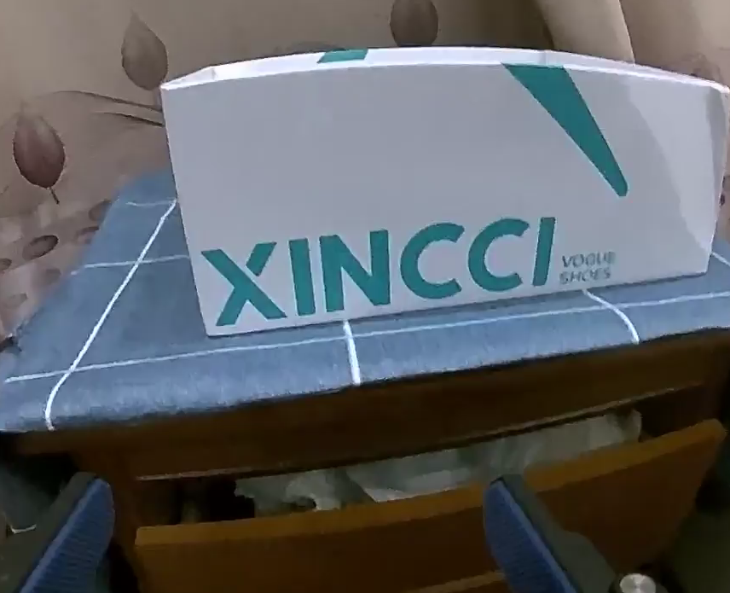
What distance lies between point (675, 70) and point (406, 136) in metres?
0.45

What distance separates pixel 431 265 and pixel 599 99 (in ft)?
0.39

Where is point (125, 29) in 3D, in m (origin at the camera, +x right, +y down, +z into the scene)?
(-0.255, -0.305, 0.485)

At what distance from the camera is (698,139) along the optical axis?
0.784 ft

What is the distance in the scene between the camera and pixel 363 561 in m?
0.27

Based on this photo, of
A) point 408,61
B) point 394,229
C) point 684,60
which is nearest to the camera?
point 408,61

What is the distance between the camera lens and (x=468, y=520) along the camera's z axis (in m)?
0.28

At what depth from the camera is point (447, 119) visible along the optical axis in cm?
21.7

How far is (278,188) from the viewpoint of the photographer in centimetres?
22.2

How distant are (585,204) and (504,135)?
0.06 meters

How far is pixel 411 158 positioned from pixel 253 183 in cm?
7.0

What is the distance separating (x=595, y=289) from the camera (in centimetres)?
28.0

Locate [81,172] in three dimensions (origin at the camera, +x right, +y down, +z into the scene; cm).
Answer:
(-32.0, -14.8, 52.6)

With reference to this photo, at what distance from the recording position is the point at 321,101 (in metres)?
0.21

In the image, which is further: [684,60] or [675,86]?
[684,60]

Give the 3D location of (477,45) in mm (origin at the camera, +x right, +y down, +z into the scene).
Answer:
(137, -288, 546)

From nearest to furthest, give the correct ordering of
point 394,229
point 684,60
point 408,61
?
1. point 408,61
2. point 394,229
3. point 684,60

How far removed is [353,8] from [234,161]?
1.303 feet

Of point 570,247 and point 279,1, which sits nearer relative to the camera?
point 570,247

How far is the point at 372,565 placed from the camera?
0.28m

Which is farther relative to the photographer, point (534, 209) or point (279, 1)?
point (279, 1)

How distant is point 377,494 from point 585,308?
0.19m

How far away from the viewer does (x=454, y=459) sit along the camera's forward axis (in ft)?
1.23
